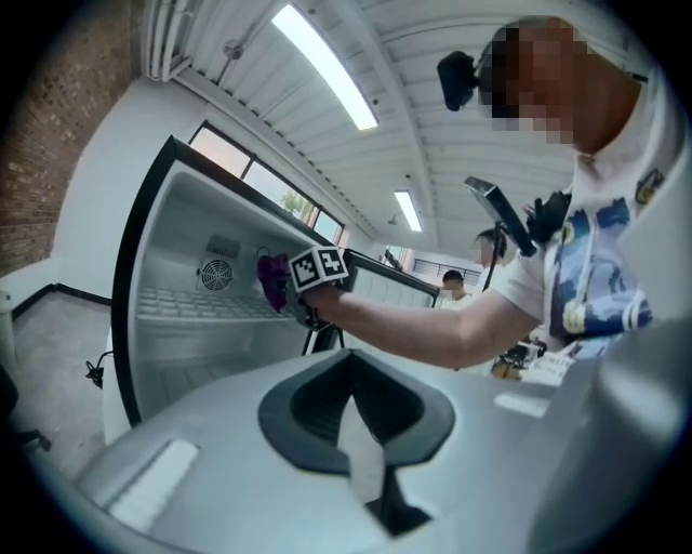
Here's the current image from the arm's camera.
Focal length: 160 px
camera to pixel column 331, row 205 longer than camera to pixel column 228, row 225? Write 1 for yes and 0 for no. 1
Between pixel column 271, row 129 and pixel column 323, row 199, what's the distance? 1.47 m
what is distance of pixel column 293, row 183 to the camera 2.48 m
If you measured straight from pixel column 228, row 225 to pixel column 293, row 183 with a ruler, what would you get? 2.63 m
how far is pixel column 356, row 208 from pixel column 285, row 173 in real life 1.58 m
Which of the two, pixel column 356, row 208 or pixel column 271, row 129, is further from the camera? pixel column 356, row 208
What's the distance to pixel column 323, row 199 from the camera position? 2.89 m
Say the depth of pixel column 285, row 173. 2.23 m
